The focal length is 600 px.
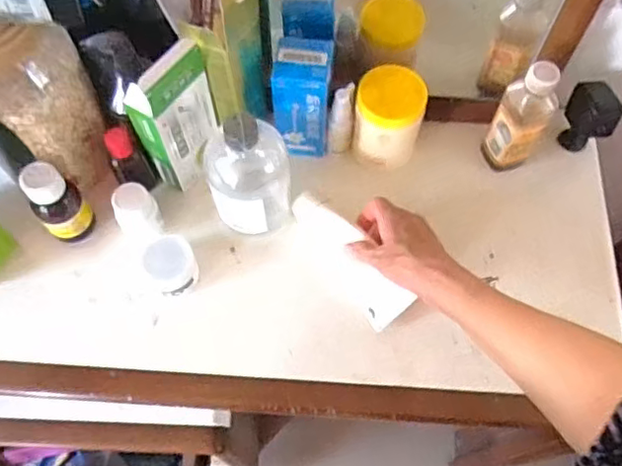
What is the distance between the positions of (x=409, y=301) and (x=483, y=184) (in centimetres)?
17.7

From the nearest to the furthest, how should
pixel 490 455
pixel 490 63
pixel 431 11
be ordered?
pixel 490 63, pixel 431 11, pixel 490 455

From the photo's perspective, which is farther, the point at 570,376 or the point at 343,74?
the point at 343,74

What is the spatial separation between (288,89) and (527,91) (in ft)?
0.749

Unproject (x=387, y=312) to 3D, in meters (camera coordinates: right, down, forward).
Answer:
(0.075, 0.078, 0.587)

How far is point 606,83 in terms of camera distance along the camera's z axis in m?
0.649

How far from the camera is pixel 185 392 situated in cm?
58.9

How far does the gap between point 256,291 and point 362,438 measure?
0.753 metres

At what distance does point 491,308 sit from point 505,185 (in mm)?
247

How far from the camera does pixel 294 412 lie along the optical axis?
57.2 cm

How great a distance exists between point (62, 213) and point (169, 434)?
1.005 ft

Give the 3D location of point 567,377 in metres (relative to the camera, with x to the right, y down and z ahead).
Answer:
(0.174, 0.098, 0.408)

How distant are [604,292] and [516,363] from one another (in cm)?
23.2

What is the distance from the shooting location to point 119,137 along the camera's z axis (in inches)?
22.87

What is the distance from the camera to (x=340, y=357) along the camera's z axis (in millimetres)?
582

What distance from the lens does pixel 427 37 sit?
0.817 m

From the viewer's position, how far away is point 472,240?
64.5 centimetres

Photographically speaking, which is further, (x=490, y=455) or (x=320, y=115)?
(x=490, y=455)

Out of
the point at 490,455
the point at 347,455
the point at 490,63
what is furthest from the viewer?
the point at 347,455

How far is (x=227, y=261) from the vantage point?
0.630 m

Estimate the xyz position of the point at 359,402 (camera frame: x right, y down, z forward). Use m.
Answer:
(0.047, 0.162, 0.575)

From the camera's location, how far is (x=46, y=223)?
60.9 cm

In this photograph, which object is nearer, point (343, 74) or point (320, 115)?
point (320, 115)
